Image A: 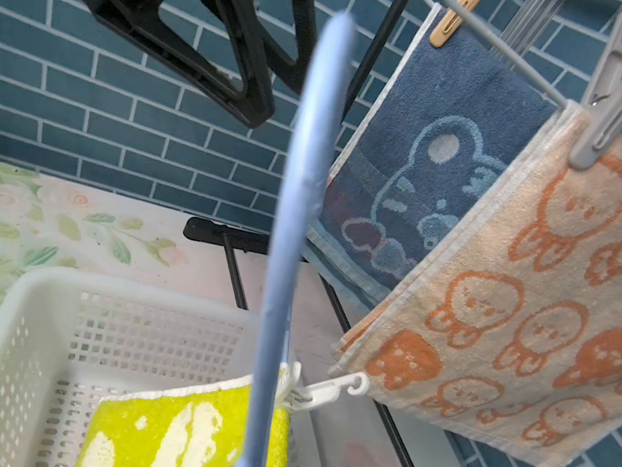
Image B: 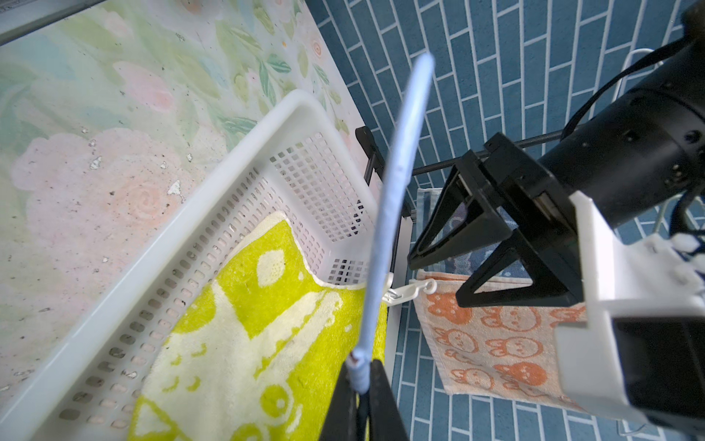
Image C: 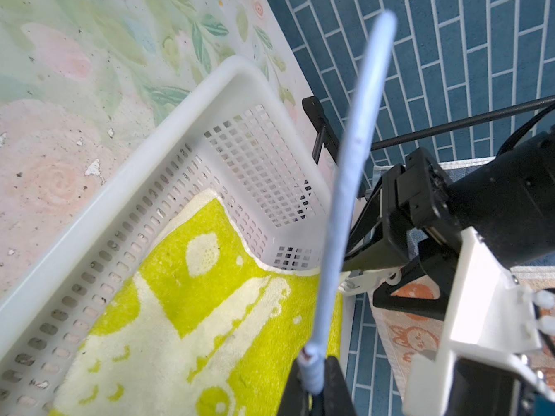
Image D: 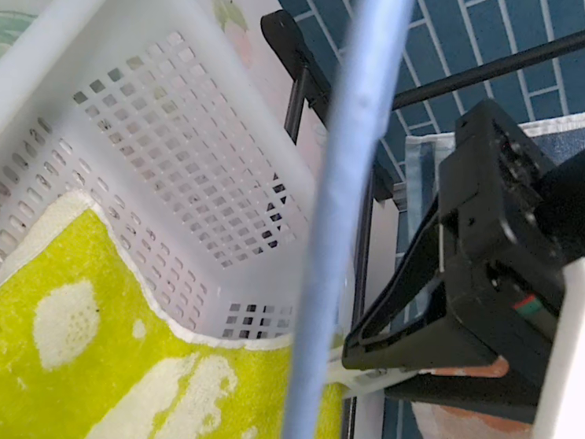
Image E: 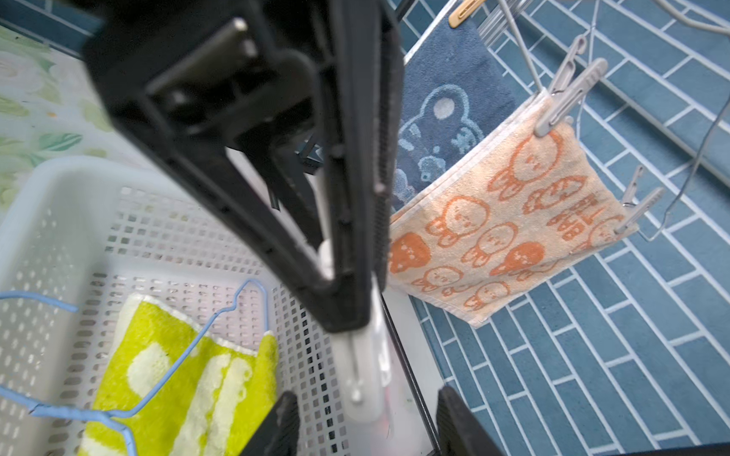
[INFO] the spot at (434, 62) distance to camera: 35 cm.
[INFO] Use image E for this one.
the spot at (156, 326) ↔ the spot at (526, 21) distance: 80 cm.
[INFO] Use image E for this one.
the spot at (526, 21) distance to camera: 61 cm.
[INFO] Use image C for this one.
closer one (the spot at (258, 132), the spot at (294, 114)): The spot at (258, 132).
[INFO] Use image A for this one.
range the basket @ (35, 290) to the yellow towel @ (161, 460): 18 cm.
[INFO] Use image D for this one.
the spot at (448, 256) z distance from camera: 16 cm.
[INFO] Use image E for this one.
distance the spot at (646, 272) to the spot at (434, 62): 42 cm.
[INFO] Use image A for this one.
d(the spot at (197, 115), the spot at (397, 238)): 38 cm.
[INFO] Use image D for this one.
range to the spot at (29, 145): 29 cm.
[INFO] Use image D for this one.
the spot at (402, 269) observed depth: 19 cm.
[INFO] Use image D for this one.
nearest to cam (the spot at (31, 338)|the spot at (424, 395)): The spot at (424, 395).
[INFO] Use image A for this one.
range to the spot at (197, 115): 63 cm.
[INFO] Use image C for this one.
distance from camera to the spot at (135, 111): 29 cm.
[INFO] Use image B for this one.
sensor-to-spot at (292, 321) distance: 30 cm.
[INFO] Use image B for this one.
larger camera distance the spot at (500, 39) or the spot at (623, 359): The spot at (500, 39).
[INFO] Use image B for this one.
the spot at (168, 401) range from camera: 20 cm.
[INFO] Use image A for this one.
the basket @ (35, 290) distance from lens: 29 cm.
